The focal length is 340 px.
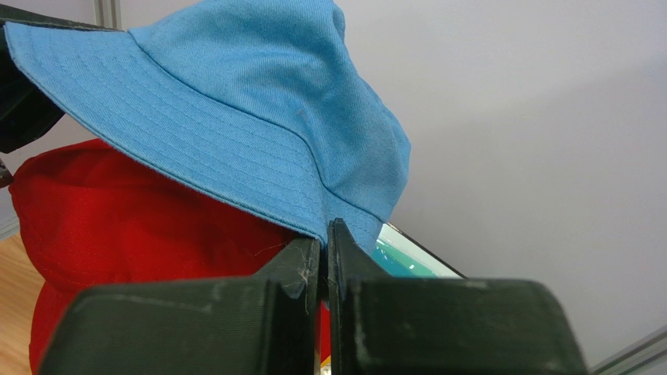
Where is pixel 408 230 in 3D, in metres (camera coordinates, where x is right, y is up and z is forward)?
(0.161, -0.091, 0.682)

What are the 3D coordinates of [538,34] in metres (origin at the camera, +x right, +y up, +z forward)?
(0.286, 0.208, 0.455)

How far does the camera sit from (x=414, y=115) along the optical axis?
567 mm

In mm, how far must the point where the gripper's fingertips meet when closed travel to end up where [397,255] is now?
452

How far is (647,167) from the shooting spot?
19.12 inches

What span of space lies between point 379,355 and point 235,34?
0.513ft

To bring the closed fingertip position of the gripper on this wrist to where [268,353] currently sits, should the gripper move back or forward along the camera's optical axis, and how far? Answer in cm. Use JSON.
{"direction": "back", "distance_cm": 11.5}

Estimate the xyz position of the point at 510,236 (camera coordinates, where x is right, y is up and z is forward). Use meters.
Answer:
(0.333, -0.093, 0.613)

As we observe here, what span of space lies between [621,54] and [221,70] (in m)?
0.531

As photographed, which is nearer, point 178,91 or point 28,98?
point 178,91

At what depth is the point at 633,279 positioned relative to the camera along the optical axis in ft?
1.880

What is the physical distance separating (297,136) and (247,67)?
0.124ft

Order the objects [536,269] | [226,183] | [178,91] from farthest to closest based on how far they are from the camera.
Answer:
[536,269] > [178,91] > [226,183]

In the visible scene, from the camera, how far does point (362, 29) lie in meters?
0.527

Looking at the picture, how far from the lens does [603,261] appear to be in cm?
57.6

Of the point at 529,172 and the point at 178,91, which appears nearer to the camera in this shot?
the point at 178,91

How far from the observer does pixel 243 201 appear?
0.396ft

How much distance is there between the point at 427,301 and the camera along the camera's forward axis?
0.033m

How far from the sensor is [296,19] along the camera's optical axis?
14.9 cm

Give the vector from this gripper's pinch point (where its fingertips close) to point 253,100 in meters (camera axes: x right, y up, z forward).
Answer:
(-0.033, 0.055, 0.000)

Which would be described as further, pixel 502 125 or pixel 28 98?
pixel 502 125

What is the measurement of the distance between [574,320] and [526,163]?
1.177 feet

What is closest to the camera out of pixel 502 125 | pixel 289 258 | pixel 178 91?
pixel 289 258

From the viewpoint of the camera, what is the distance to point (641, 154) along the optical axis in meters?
0.480

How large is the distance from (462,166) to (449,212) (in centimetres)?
9.7

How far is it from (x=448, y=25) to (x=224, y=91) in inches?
17.60

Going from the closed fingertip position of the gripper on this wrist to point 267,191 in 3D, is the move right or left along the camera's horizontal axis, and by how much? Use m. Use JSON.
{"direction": "left", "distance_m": 0.023}
